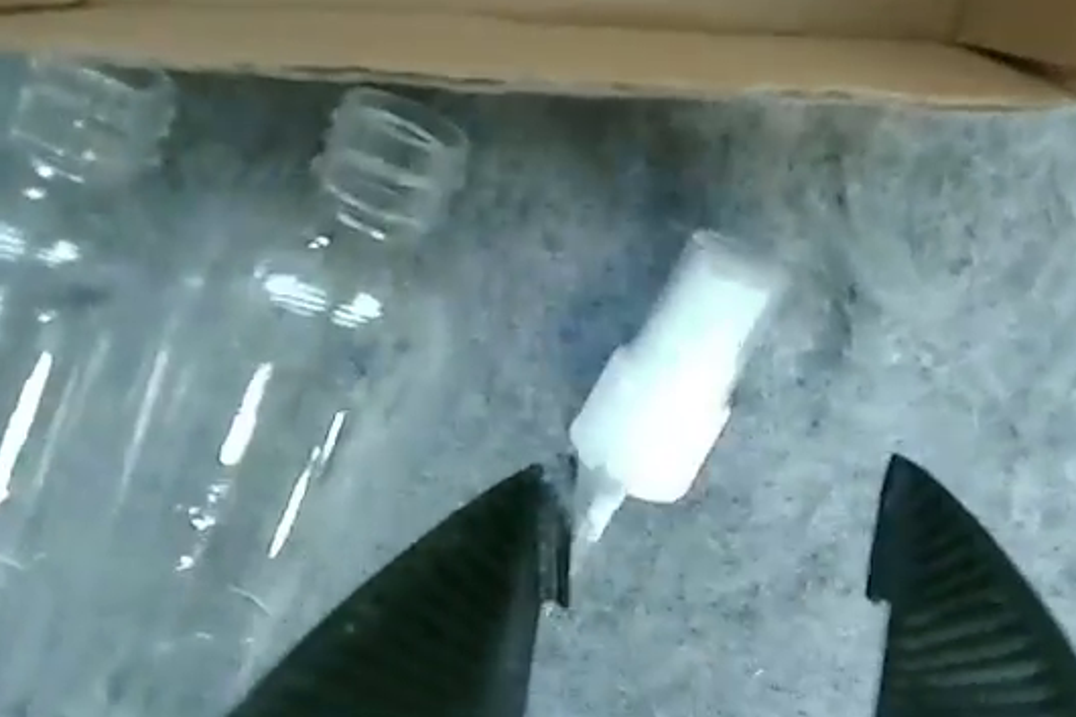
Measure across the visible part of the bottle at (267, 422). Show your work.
Actual span: about 3.6 cm
Endpoints: (148, 387), (341, 444)
Span in the image = sqrt((341 - 148)^2 + (444 - 387)^2) = 201 px
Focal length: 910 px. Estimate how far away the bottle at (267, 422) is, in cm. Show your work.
Distance = focal length * actual span / span in the image = 910 * 3.6 / 201 = 16.3 cm
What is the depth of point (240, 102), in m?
0.150
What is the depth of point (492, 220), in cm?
15.6
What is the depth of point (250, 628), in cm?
18.9
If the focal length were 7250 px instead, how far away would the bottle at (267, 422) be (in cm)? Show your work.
Distance = focal length * actual span / span in the image = 7250 * 3.6 / 201 = 129.9 cm
